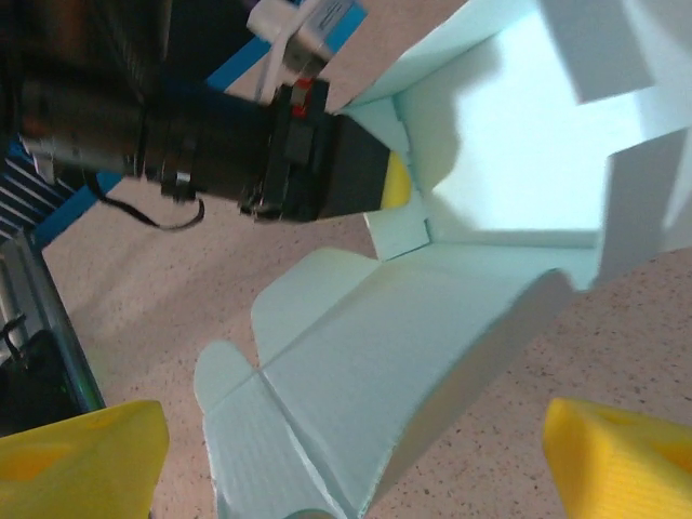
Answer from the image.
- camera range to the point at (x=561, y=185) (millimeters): 182
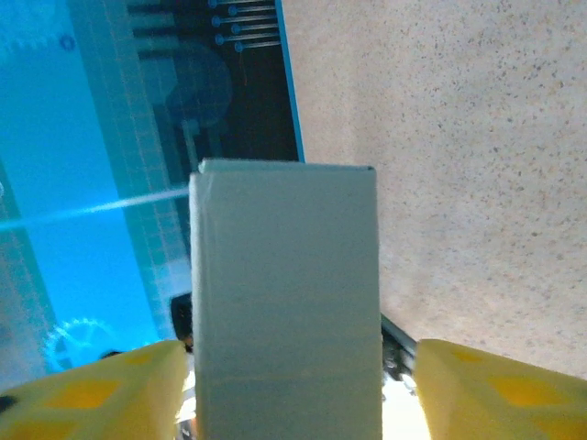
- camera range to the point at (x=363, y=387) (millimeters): 82
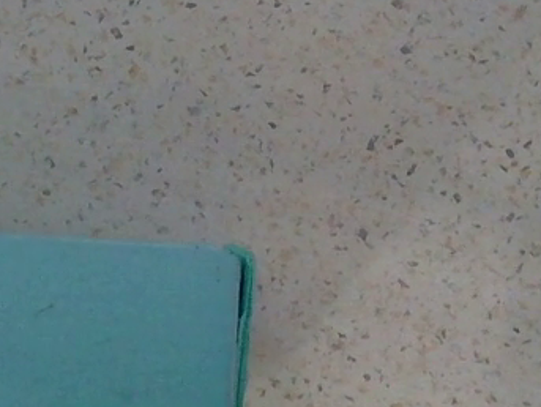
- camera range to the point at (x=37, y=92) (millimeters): 213
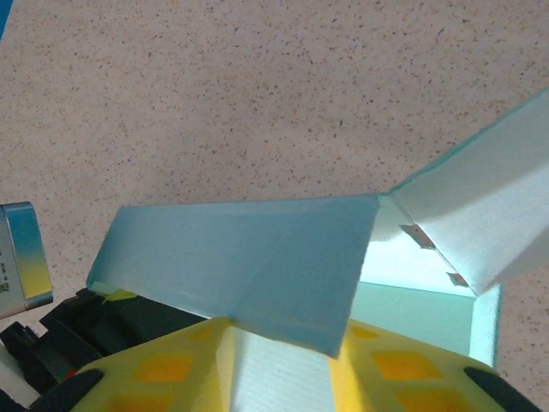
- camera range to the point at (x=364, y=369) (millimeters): 64
